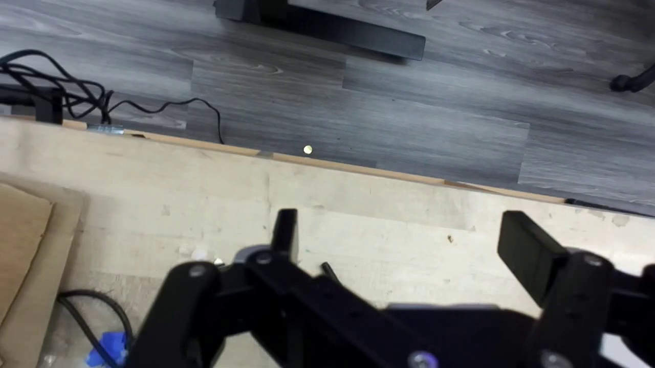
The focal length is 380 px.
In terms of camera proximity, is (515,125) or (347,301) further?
(515,125)

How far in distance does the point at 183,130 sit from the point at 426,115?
33.65 inches

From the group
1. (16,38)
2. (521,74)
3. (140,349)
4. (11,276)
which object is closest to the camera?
(140,349)

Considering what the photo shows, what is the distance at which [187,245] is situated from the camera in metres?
0.382

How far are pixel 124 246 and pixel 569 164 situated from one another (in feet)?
5.278

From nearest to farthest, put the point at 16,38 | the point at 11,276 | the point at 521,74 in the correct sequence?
the point at 11,276 → the point at 16,38 → the point at 521,74

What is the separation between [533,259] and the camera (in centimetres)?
13.3

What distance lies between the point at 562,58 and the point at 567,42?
0.062m

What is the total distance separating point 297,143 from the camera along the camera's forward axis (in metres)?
1.319

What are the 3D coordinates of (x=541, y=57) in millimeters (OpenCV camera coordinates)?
(803, -483, 1420)

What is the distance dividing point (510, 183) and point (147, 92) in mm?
1351

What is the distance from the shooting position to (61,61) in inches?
46.33

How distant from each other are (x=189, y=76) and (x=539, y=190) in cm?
136.3

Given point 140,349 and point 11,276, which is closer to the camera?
point 140,349

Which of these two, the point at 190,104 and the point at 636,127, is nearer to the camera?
the point at 190,104

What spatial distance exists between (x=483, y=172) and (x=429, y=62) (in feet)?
1.517

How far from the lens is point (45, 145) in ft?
1.149

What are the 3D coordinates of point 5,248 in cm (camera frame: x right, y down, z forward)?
(-28.8, 5.6, 33.5)

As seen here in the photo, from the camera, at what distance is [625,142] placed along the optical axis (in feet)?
4.960

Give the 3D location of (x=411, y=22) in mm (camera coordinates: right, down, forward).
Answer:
(290, -577, 1332)

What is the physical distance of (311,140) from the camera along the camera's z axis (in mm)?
1324

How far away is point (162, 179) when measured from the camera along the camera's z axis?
14.59 inches

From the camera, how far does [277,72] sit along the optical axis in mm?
1280
